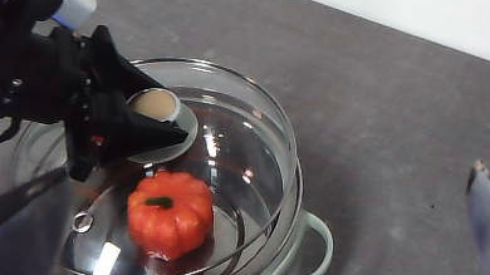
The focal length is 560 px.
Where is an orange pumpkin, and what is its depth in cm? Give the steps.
Position in the image: (170, 210)
Edges: (170, 172), (170, 259)
Size in the image = 259 - 172 = 87 px
True size ≈ 7.7 cm
Distance from the camera = focal length × true size / size in the image = 560 × 7.7 / 87 = 49.6 cm
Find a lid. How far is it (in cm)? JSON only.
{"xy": [240, 153], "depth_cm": 57.3}
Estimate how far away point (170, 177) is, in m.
0.527
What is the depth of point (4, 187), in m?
0.647
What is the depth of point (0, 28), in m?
0.365
